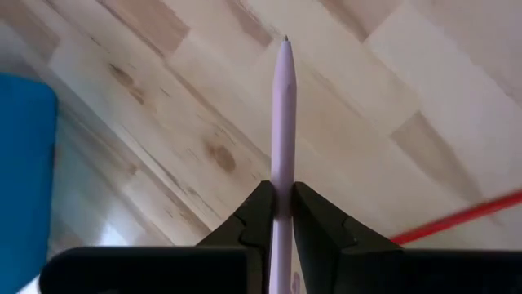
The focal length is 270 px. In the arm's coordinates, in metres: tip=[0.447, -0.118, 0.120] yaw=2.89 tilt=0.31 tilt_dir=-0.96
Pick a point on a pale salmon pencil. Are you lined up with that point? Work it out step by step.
Pale salmon pencil: pixel (284, 130)
Spot straight below the gripper: (309, 149)
Error right in the image ≈ 0.000 m
Error up in the image ≈ 0.028 m
Image right, in the arm's axes = (cos(yaw), sin(yaw)) = (cos(2.89), sin(2.89)) = (-0.969, 0.249)
Image up, in the arm's axes = (-sin(yaw), cos(yaw)) = (-0.249, -0.969)
Move = error right × image right + error up × image up = 0.000 × (-0.969, 0.249) + 0.028 × (-0.249, -0.969) = (-0.007, -0.027) m
Goal = tip + move = (0.447, -0.118) + (-0.007, -0.027) = (0.440, -0.145) m
Length of the move = √((-0.007)² + (-0.027)²) = 0.028 m
Lined up (within 0.02 m)? 0.028 ≥ 0.02, so no
